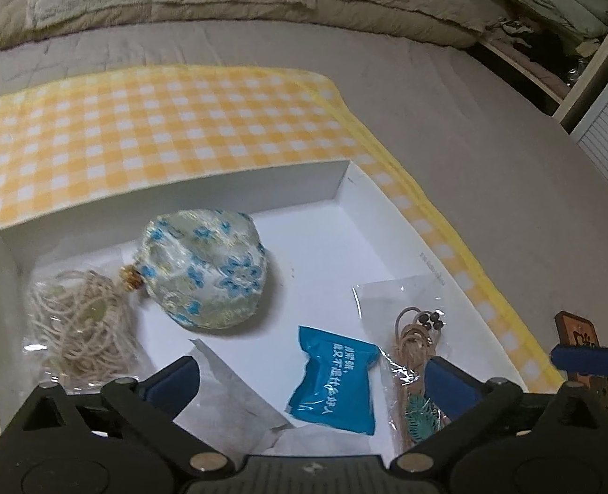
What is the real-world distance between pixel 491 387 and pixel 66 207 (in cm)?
26.6

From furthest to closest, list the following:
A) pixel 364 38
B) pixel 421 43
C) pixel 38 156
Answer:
pixel 421 43, pixel 364 38, pixel 38 156

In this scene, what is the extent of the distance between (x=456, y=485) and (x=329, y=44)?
2.826 ft

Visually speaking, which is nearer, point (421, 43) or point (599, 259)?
point (599, 259)

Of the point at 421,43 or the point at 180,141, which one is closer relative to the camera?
the point at 180,141

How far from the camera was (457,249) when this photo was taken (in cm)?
37.8

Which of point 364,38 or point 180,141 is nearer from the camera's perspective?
point 180,141

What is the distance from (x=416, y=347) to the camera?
251 millimetres

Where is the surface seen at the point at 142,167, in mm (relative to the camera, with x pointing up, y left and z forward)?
(84, 163, 324)

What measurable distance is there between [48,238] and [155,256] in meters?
0.094

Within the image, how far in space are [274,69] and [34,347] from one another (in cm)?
52.9

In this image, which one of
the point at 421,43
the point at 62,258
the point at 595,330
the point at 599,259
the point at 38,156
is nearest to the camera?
the point at 62,258

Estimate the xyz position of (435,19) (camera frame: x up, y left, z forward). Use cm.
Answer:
(80.2, -44.4, 96.5)

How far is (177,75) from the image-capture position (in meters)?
0.454

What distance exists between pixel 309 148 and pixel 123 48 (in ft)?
1.381

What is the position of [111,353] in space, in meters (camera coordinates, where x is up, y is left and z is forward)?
(-0.063, 0.119, 0.185)

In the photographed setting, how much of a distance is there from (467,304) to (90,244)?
0.982 ft

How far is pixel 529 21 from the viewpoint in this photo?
3.398ft

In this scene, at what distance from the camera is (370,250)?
13.11 inches

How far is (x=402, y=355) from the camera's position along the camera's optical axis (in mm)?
249

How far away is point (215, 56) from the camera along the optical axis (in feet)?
1.775

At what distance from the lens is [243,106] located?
44.6 centimetres

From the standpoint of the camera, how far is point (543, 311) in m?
0.359
